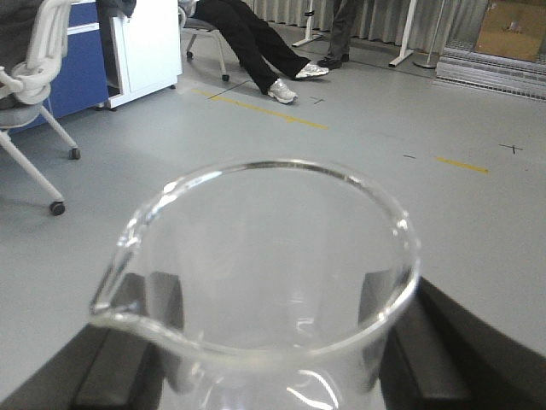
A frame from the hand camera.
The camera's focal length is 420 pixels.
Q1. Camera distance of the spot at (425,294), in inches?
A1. 4.1 in

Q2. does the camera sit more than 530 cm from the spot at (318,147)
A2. No

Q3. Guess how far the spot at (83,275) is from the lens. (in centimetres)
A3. 149.5 cm

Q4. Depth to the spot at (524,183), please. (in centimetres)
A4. 226.3 cm

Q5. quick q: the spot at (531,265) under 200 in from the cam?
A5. Yes

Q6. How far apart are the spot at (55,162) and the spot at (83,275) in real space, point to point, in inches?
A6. 35.0 in

